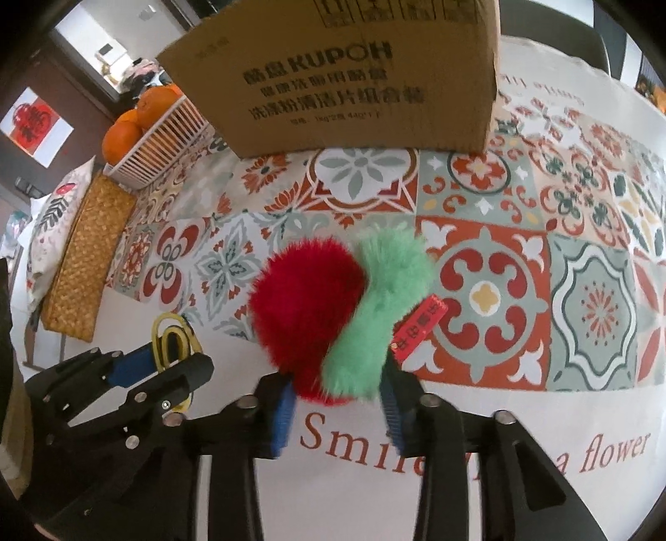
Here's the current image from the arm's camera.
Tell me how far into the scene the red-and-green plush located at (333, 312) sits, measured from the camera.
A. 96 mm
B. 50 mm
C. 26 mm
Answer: A
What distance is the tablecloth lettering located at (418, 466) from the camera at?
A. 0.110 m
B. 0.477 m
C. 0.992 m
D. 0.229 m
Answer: A
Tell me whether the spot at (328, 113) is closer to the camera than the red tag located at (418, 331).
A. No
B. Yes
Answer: A
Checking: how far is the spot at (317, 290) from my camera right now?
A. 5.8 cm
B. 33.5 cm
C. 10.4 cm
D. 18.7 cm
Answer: C
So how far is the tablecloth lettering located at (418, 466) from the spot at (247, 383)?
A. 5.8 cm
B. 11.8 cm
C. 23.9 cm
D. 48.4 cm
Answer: B
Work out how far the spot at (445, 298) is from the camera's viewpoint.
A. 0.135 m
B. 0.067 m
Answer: A
